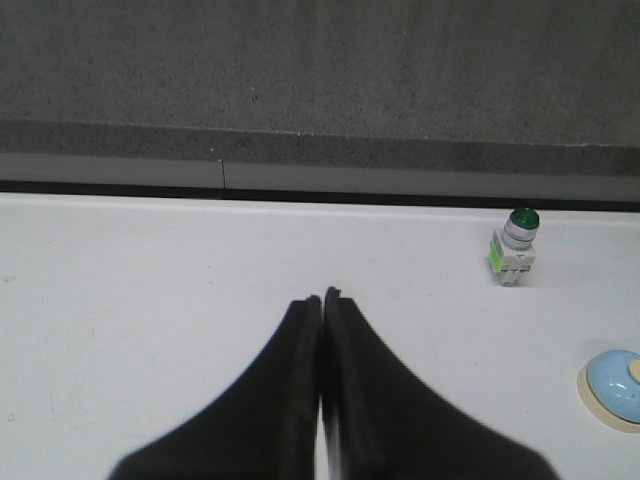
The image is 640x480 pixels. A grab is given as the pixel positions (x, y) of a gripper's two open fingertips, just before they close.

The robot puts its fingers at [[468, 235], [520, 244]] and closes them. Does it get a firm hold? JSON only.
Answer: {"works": false, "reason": "finger_hits_object"}

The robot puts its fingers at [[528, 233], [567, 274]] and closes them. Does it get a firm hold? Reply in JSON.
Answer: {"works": false, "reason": "finger_hits_object"}

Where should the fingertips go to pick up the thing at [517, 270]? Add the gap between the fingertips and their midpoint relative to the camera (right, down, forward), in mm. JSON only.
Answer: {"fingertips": [[489, 231], [541, 239]], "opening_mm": 48, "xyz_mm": [184, 17, 466]}

